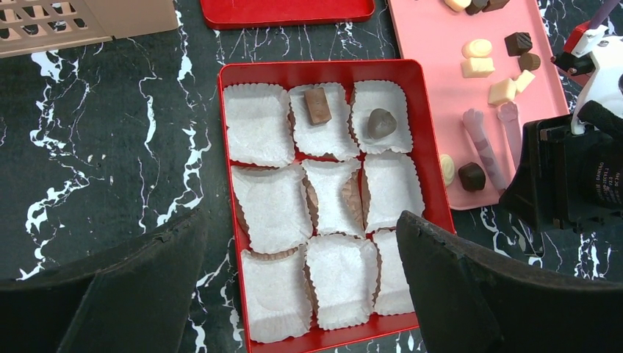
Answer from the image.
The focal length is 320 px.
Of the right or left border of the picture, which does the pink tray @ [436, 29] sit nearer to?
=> right
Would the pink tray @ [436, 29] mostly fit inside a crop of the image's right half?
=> yes
